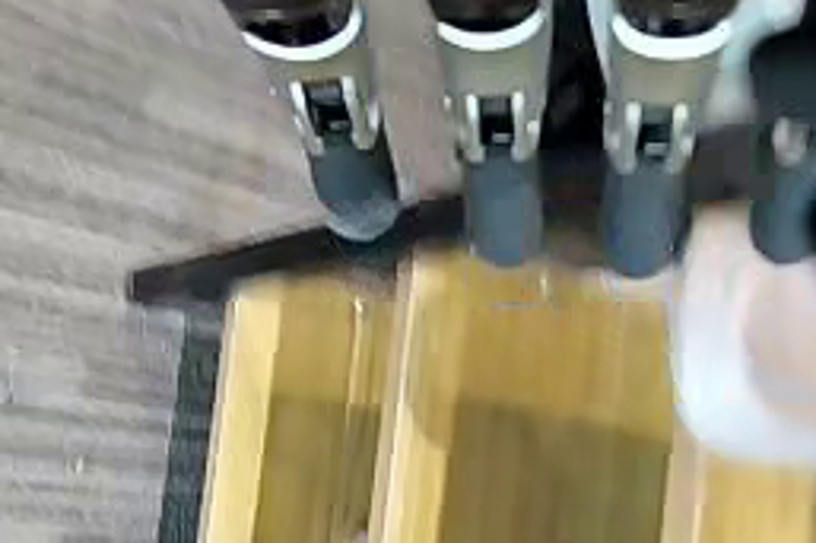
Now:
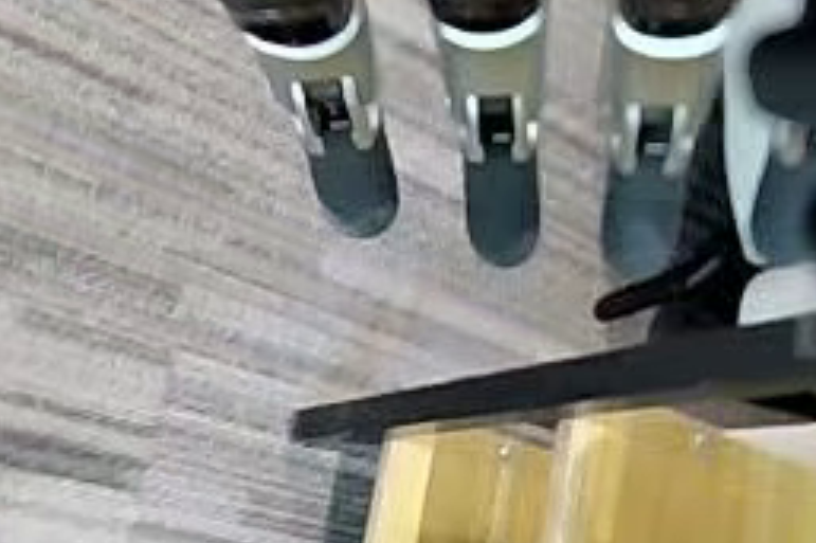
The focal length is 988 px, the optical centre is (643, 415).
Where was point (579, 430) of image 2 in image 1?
[419, 278]
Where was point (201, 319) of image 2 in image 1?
[12, 168]
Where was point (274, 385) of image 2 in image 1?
[103, 242]
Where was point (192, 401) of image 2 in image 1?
[10, 262]
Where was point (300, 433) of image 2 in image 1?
[137, 294]
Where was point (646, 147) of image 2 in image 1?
on the gripper
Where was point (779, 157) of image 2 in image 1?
on the gripper
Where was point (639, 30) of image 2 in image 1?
on the gripper
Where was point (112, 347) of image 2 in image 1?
out of view
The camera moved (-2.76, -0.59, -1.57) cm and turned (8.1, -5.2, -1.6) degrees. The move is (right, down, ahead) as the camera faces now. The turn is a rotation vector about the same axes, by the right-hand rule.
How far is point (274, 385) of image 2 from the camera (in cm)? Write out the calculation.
Match in image 1: (103, 242)
Lens distortion: small
Without the rotation = (103, 242) rotated by (-8.1, 5.2, 1.6) degrees = (224, 375)
Parallax in x = 224 − 274 = -50 px
Pixels from centre = 224 − 643 = -419 px
Depth = (focal length × move right − pixels from centre × move ahead) / parallax = (988 × (-2.76) − (-419) × (-1.57)) / (-50) = (-2726.88 − 657.83) / (-50) = -3384.71 / (-50) = 67.7 cm
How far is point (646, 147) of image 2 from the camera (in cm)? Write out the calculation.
Match in image 1: it moves with the camera, so can't triangulate
Estimated depth ≈ 15.5 cm
